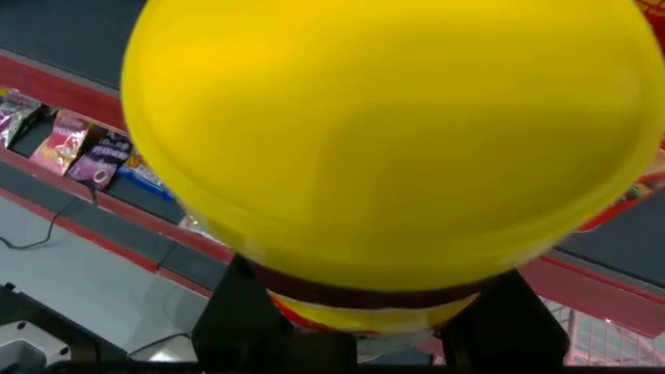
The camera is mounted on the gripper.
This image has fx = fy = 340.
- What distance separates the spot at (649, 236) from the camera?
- 267 mm
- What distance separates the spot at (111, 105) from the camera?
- 357 mm
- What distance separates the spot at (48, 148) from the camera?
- 822 mm
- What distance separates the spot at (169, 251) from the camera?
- 1113 mm
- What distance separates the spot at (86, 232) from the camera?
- 1171 mm
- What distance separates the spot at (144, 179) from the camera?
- 756 mm
